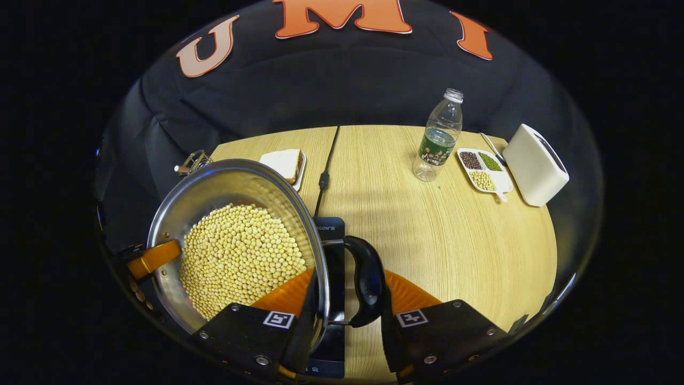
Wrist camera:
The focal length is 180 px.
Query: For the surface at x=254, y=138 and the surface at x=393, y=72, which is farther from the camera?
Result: I think the surface at x=254, y=138.
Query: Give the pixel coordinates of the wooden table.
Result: x=443, y=240
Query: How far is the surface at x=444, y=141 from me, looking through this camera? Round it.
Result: 9 inches, roughly.
